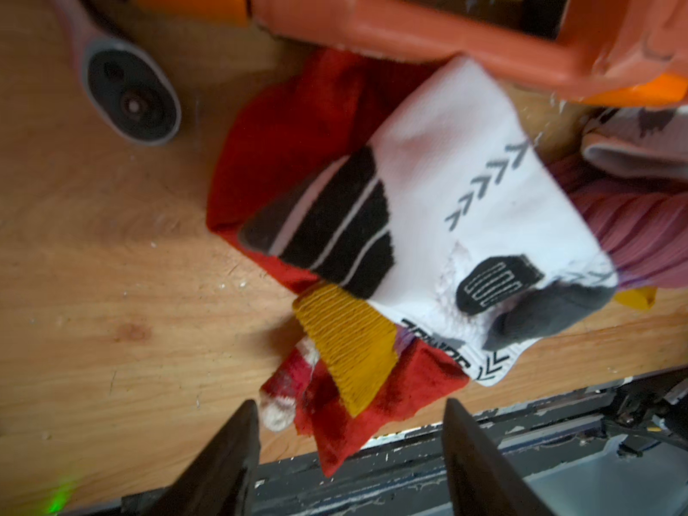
Is the red sock at (378, 403) currently positioned left of the claw? Answer in JSON.
Answer:
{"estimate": false}
which side of the image does the white sock at (444, 178) need to move toward to line up with the gripper? Answer in JSON.
Answer:
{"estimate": "left"}
To drag the white sock at (444, 178) across to the red sock at (378, 403), does it go up or down in the image? Answer in JSON.
Answer:
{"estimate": "down"}
to bring the red sock at (378, 403) to the white sock at (444, 178), closer to camera or farther from camera? Answer in JSON.
Answer:
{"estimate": "closer"}
